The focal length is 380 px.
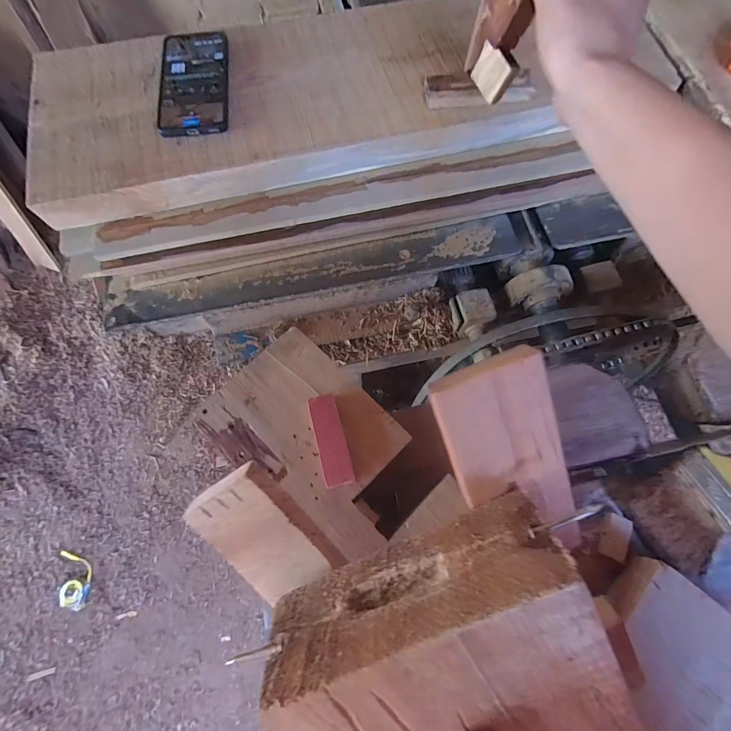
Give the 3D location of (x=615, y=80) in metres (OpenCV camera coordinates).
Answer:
(0.161, -0.184, 0.246)

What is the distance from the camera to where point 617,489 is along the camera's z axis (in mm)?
324

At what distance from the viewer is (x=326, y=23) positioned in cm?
51.9

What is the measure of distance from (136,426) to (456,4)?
136.1 centimetres

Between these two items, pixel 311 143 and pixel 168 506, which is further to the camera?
pixel 168 506

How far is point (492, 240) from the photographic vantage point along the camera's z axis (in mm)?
526

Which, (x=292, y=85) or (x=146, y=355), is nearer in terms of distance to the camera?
(x=292, y=85)

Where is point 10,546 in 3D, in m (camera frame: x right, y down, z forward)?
(-1.064, 0.543, 1.143)

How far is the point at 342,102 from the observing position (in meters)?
0.461

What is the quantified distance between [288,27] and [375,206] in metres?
0.284

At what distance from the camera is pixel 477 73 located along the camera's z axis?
39.7 centimetres

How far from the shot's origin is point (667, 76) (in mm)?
490

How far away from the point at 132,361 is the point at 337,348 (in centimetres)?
108.6

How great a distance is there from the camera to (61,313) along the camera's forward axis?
141.8 centimetres

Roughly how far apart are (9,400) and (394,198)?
4.967 ft

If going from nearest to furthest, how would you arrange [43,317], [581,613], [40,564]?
[581,613], [40,564], [43,317]

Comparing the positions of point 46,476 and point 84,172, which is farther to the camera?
point 46,476

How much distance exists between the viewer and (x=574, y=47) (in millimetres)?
271

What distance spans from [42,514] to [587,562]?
4.863 ft

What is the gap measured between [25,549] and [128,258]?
1191mm

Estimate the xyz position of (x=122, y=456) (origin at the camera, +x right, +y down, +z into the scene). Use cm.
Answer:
(-78.2, 29.3, 122.7)

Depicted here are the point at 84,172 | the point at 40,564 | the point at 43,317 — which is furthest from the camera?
the point at 43,317

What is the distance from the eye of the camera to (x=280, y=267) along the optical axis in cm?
50.5
